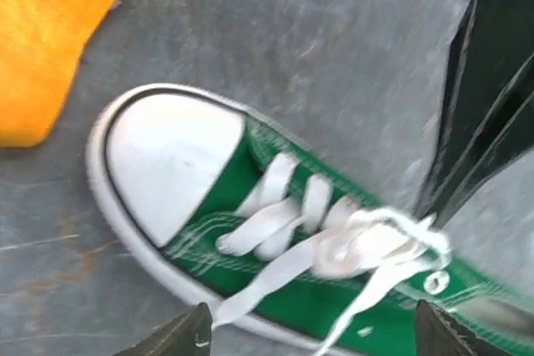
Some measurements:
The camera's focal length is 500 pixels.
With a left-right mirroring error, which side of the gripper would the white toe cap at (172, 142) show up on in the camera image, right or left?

right

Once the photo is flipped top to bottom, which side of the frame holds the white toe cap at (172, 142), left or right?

left

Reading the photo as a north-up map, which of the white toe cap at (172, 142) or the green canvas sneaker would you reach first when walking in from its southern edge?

the green canvas sneaker

